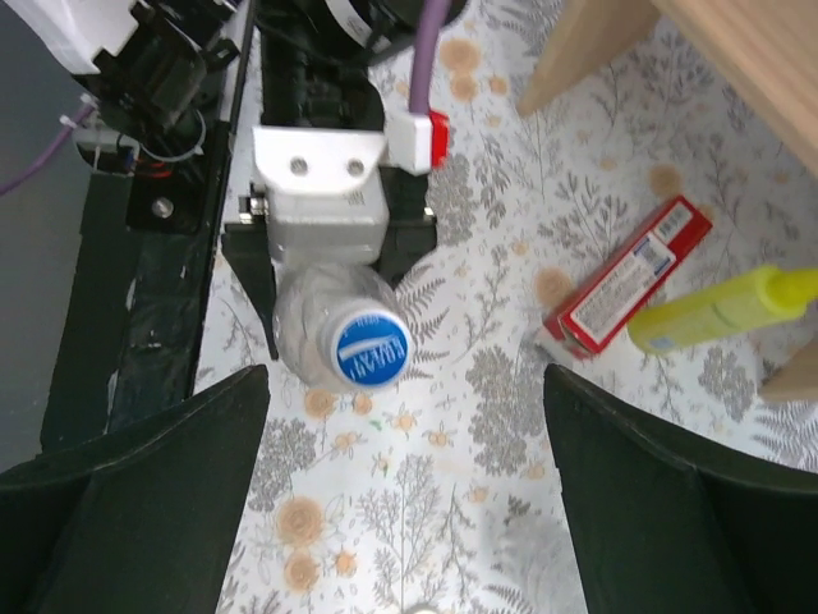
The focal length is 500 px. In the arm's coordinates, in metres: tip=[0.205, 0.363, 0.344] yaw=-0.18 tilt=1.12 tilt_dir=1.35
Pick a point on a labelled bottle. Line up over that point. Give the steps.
Labelled bottle: pixel (341, 333)
Going straight down, the gripper lands at: (399, 385)
Error right in the image ≈ -0.019 m
Error up in the image ≈ 0.016 m
Image right, in the arm's axes = (cos(yaw), sin(yaw)) = (cos(-0.18), sin(-0.18)) = (0.984, -0.179)
Image up, in the arm's axes = (-sin(yaw), cos(yaw)) = (0.179, 0.984)
Move = error right * image right + error up * image up = -0.019 * (0.984, -0.179) + 0.016 * (0.179, 0.984) = (-0.016, 0.019) m
Target = tip + move = (0.205, 0.363) + (-0.016, 0.019) = (0.189, 0.382) m
Length of the move = sqrt((-0.016)^2 + 0.019^2) = 0.025 m
Lined up already (within 0.02 m)? 0.025 >= 0.02, so no
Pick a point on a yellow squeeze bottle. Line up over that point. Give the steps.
Yellow squeeze bottle: pixel (768, 294)
Going straight down, the gripper lands at: (399, 385)
Error right in the image ≈ 0.260 m
Error up in the image ≈ 0.078 m
Image right, in the arm's axes = (cos(yaw), sin(yaw)) = (cos(-0.18), sin(-0.18)) = (0.984, -0.179)
Image up, in the arm's axes = (-sin(yaw), cos(yaw)) = (0.179, 0.984)
Move = error right * image right + error up * image up = 0.260 * (0.984, -0.179) + 0.078 * (0.179, 0.984) = (0.270, 0.030) m
Target = tip + move = (0.205, 0.363) + (0.270, 0.030) = (0.475, 0.393) m
Length of the move = sqrt(0.270^2 + 0.030^2) = 0.272 m
Lined up already (within 0.02 m)? 0.272 >= 0.02, so no
